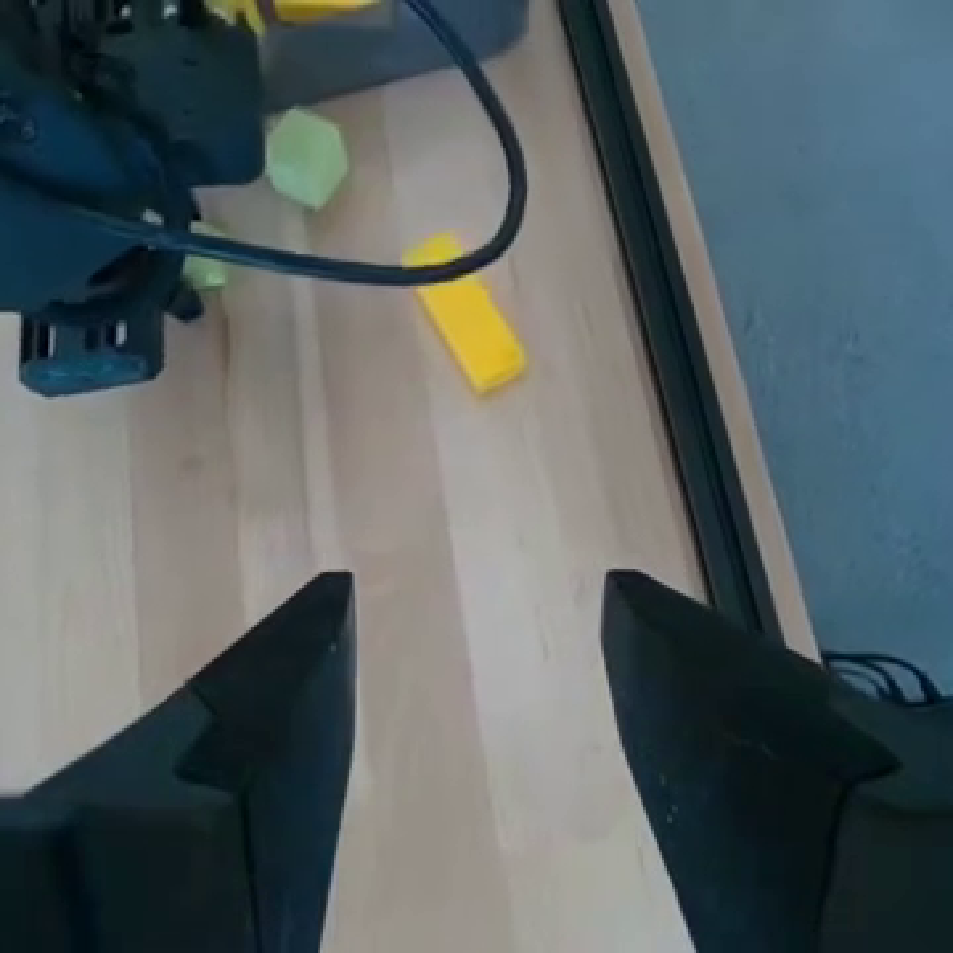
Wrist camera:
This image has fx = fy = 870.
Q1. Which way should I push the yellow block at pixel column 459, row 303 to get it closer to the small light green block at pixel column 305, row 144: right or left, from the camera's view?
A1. Left.

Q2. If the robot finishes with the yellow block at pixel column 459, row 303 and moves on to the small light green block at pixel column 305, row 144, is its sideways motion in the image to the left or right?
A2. Left.

